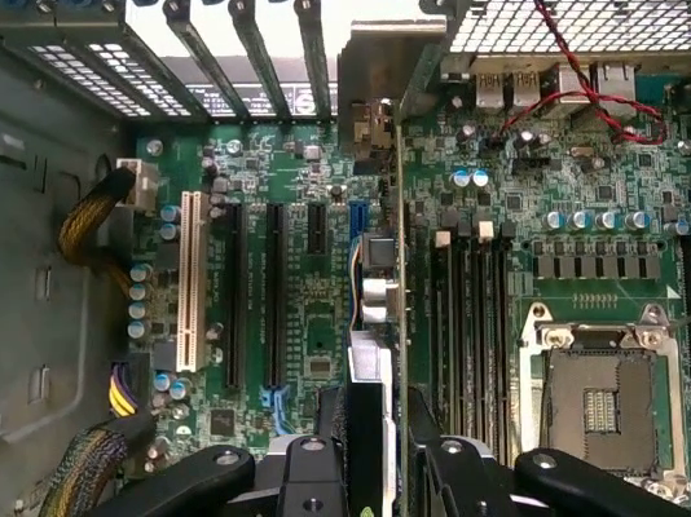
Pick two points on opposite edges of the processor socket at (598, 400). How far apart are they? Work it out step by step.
Physical span ≈ 7.8 cm
Endpoints: (518, 400), (682, 402)
Apparent span = √((682 − 518)² + (402 − 400)²) = 164 px
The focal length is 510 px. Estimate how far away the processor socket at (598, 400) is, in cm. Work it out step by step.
Depth = focal length × physical span ÷ apparent span = 510 × 7.8 ÷ 164 = 24.3 cm
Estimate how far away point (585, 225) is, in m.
0.245
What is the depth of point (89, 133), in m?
0.233
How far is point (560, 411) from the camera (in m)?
0.242
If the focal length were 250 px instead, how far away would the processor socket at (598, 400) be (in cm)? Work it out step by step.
Depth = focal length × physical span ÷ apparent span = 250 × 7.8 ÷ 164 = 11.9 cm
